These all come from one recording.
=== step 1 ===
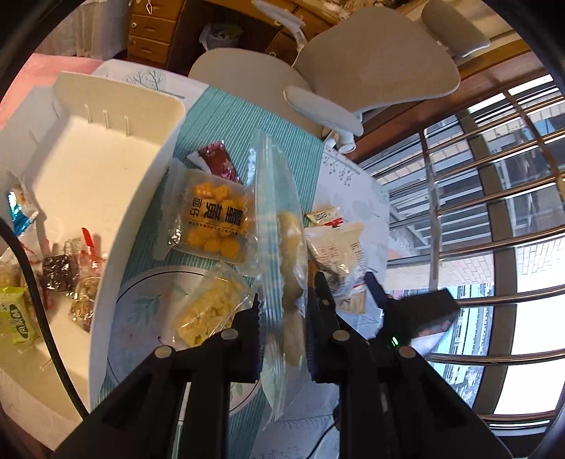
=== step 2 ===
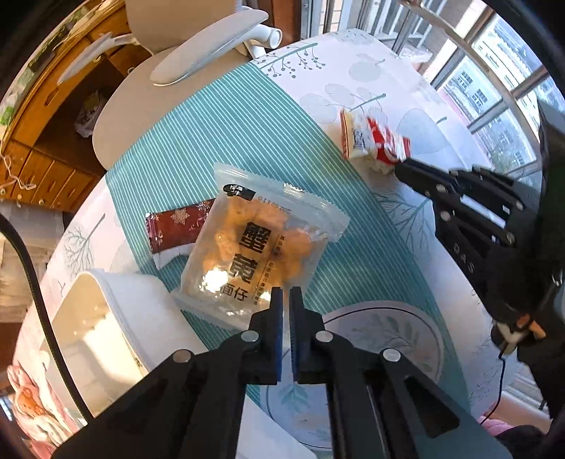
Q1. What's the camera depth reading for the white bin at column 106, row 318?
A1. about 18.6 centimeters

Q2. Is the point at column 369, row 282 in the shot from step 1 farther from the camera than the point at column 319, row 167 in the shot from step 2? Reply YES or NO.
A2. YES

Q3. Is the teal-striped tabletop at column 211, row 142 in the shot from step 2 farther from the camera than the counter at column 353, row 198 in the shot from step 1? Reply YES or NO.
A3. NO

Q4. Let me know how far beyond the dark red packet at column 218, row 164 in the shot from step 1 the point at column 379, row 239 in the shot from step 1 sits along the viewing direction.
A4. about 15.1 centimeters

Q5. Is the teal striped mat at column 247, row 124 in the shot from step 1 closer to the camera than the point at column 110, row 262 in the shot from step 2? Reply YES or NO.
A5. NO

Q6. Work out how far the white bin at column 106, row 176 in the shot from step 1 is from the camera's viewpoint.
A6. about 18.7 centimeters

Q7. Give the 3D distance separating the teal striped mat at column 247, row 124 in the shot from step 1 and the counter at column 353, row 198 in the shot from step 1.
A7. about 22.3 centimeters

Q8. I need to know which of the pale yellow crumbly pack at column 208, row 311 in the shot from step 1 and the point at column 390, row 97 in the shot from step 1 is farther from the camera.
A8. the point at column 390, row 97 in the shot from step 1

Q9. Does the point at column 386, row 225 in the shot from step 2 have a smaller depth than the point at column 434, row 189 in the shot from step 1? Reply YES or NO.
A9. YES

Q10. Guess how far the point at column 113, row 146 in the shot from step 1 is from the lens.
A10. about 19.3 centimeters

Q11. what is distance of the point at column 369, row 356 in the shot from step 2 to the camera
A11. about 6.9 centimeters

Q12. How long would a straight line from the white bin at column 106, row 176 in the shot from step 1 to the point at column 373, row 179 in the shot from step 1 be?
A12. about 47.0 centimeters

